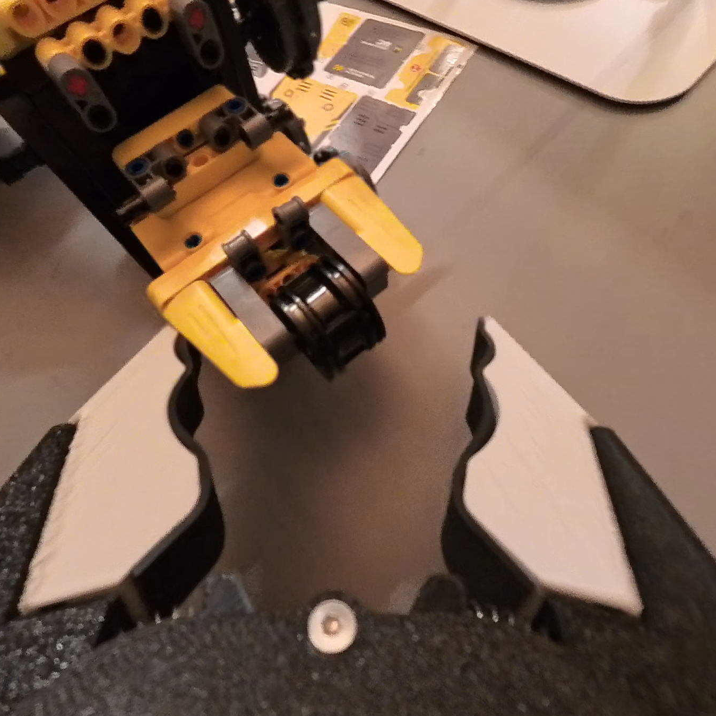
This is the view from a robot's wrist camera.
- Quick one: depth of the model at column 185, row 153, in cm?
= 12.2
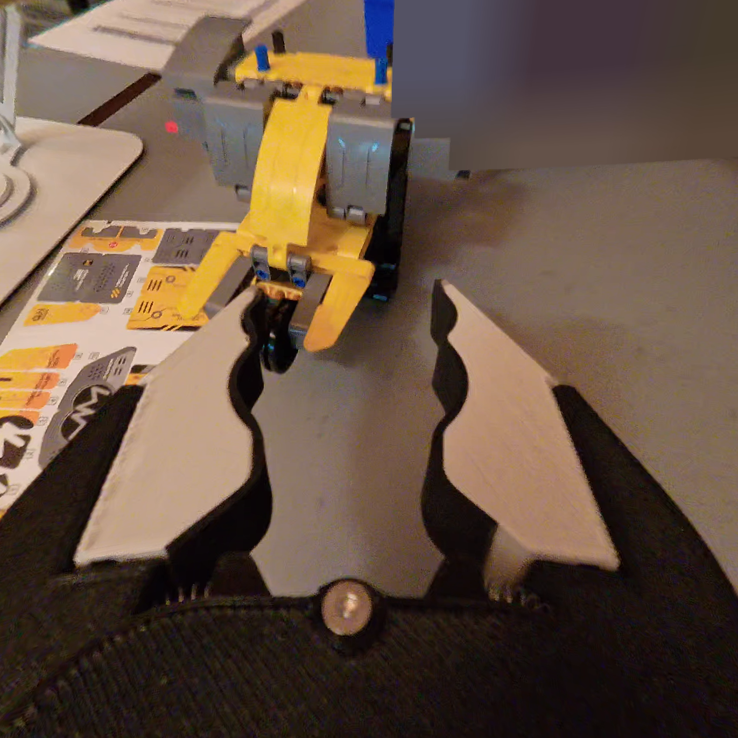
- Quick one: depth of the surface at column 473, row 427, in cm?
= 8.5
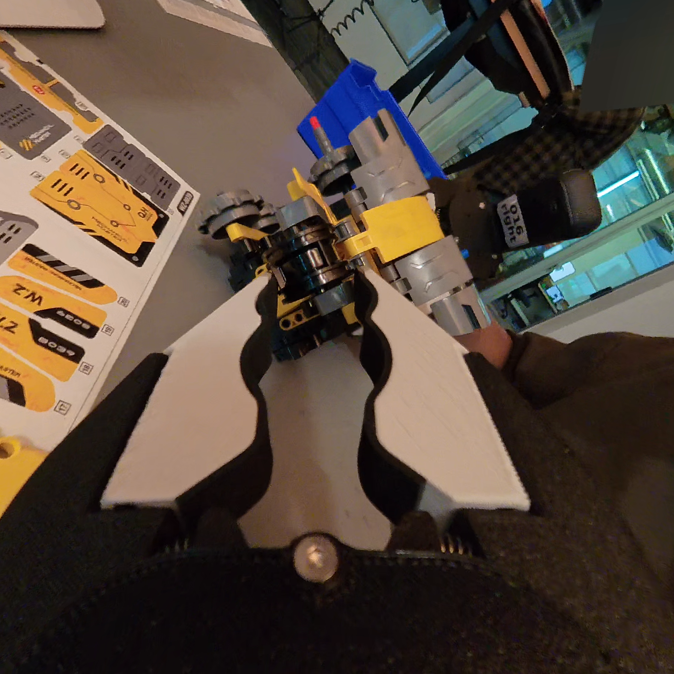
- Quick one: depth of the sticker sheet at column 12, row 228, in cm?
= 15.1
